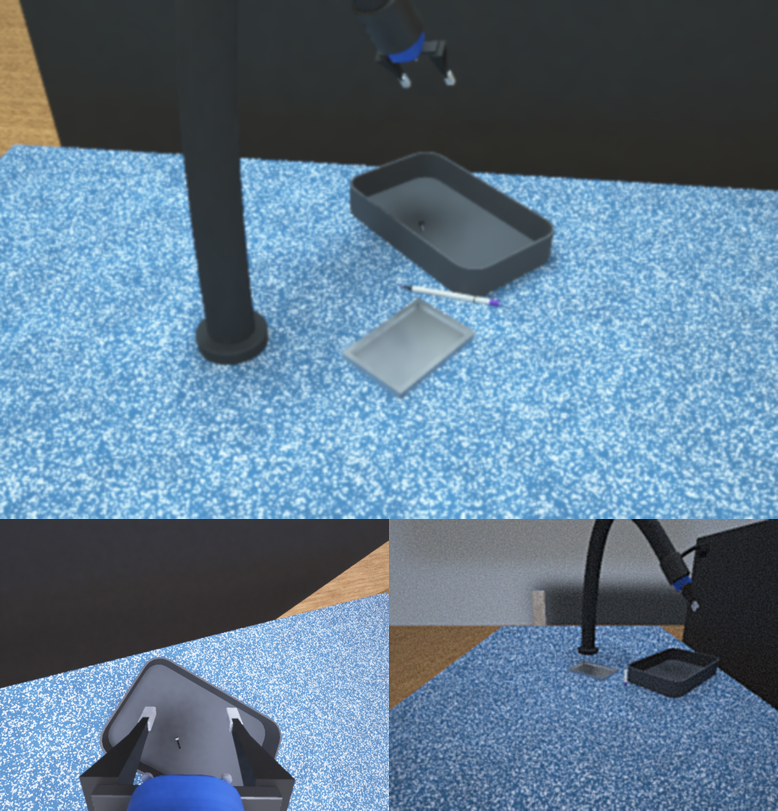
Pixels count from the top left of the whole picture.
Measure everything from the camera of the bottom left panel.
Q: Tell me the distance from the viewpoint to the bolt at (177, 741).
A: Roughly 345 millimetres.
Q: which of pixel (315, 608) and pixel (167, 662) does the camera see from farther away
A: Pixel (315, 608).
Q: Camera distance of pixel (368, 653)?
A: Roughly 547 millimetres.
